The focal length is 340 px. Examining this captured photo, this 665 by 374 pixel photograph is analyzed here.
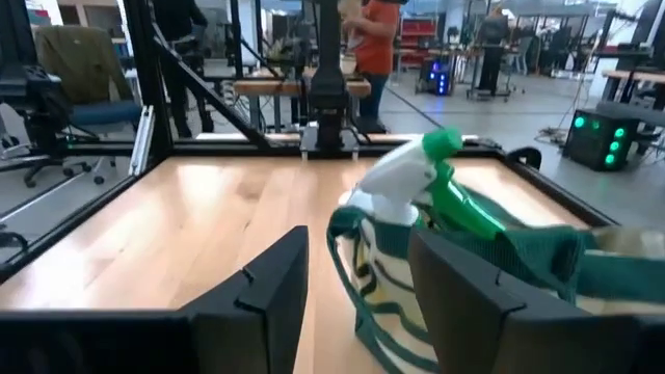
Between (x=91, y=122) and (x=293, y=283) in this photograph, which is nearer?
(x=293, y=283)

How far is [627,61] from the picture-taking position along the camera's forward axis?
3.307m

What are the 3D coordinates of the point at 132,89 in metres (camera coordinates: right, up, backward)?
(-1.772, 0.865, -2.963)

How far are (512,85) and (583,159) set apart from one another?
2821mm

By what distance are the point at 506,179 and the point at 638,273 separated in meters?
0.517

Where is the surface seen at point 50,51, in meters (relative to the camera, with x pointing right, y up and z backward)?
(-2.178, 1.050, -2.579)

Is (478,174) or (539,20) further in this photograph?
(539,20)

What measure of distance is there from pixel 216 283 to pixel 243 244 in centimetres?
7.4

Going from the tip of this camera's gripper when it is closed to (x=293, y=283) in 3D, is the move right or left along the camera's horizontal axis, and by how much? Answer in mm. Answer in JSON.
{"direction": "left", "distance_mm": 20}

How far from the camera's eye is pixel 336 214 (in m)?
0.204

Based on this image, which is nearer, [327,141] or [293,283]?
[293,283]

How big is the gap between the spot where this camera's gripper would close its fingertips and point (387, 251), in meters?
0.086

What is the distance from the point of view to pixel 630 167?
2.945m

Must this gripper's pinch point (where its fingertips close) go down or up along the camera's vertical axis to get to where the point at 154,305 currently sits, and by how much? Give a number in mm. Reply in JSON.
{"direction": "down", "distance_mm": 96}

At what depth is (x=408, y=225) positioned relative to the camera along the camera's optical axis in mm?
182

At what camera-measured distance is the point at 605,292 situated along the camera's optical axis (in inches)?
6.00

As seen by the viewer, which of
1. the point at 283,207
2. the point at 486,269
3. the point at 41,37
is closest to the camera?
the point at 486,269

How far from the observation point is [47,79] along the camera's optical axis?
67.1cm

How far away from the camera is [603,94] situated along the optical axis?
3435 millimetres

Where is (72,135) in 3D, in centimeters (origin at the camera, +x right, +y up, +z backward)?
(-60.4, 12.1, -77.5)

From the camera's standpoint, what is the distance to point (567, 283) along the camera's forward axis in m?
0.136

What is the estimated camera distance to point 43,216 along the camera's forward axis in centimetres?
217.0

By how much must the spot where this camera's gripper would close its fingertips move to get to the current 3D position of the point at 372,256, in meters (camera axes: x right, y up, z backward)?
(0.014, -0.023, -0.097)

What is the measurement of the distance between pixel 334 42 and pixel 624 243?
0.581 metres

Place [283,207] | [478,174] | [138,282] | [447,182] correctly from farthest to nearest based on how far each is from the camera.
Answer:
[478,174]
[283,207]
[138,282]
[447,182]

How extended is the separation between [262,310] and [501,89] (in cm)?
620.5

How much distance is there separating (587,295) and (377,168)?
11.7 cm
